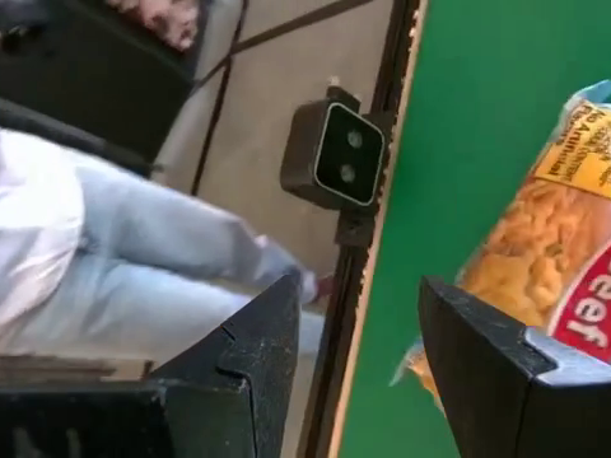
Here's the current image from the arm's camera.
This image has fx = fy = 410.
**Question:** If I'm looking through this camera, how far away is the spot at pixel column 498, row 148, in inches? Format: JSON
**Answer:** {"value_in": 7.4}

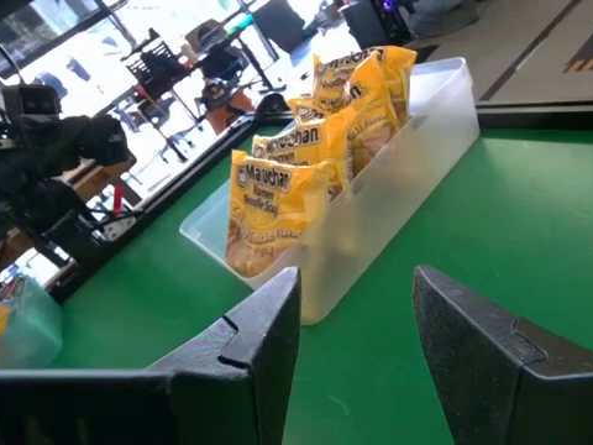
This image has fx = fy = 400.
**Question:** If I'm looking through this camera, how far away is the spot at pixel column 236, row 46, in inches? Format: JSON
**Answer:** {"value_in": 148.8}

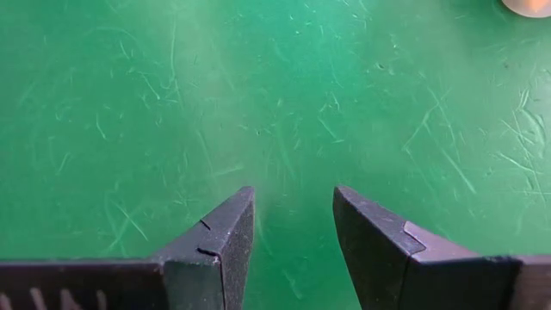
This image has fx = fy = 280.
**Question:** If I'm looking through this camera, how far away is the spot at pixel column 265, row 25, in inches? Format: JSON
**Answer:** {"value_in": 6.9}

